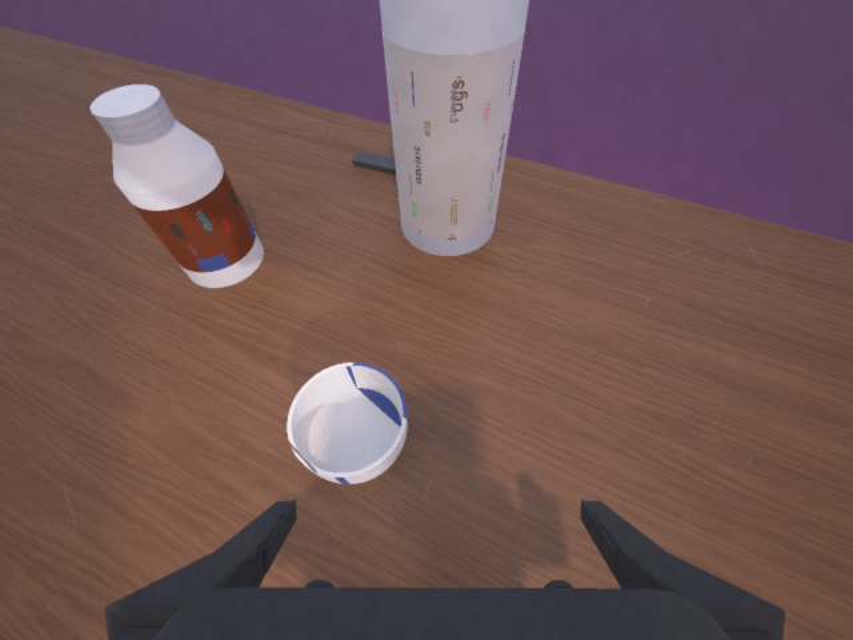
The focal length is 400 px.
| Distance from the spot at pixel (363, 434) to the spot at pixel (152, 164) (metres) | 0.166 |
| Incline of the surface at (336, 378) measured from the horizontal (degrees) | 87 |
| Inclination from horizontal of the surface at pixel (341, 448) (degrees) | 0 |
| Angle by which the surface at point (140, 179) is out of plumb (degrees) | 31 |
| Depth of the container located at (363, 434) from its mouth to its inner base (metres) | 0.021 |
